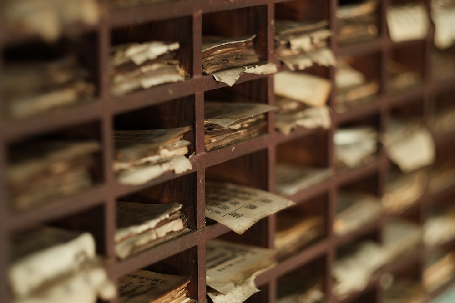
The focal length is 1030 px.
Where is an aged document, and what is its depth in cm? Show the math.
Pixel: (240, 205)
Edge pixels: (206, 203), (294, 204)
Apparent size = √((294 − 206)² + (204 − 203)²) = 88 px
Actual size ≈ 16.0 cm
Depth = focal length × actual size ÷ apparent size = 1030 × 16.0 ÷ 88 = 187.3 cm
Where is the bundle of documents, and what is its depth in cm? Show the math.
Pixel: (48, 171)
Edge pixels: (8, 186), (99, 147)
Apparent size = √((99 − 8)² + (186 − 147)²) = 99 px
Actual size ≈ 14.0 cm
Depth = focal length × actual size ÷ apparent size = 1030 × 14.0 ÷ 99 = 145.7 cm
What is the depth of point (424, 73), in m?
2.40
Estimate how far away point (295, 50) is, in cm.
194.4
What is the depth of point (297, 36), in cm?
193.3
